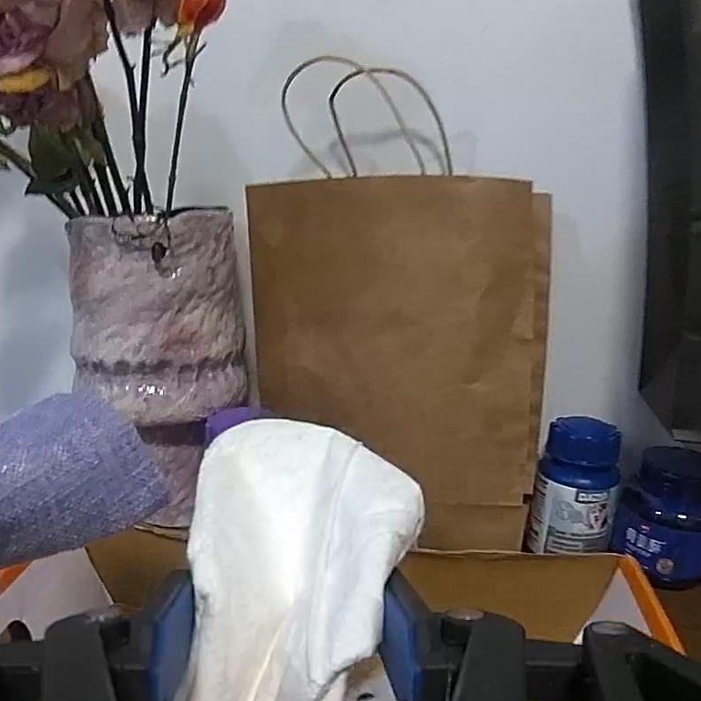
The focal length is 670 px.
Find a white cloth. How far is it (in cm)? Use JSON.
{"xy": [300, 531], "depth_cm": 14.8}
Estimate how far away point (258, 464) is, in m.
0.162
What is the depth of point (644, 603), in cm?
28.7
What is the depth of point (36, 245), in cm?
59.5
